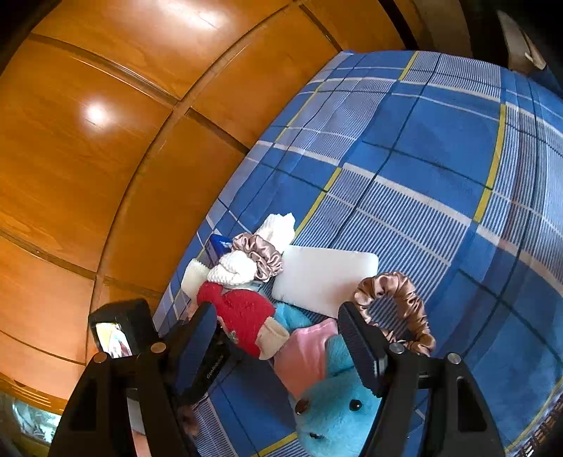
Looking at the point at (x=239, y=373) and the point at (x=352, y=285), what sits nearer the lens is the point at (x=352, y=285).
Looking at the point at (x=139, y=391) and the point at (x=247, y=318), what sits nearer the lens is the point at (x=139, y=391).
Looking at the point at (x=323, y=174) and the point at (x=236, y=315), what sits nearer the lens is the point at (x=236, y=315).
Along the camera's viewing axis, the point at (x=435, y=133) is sixteen centimetres out.
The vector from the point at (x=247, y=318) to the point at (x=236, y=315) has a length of one centimetre.
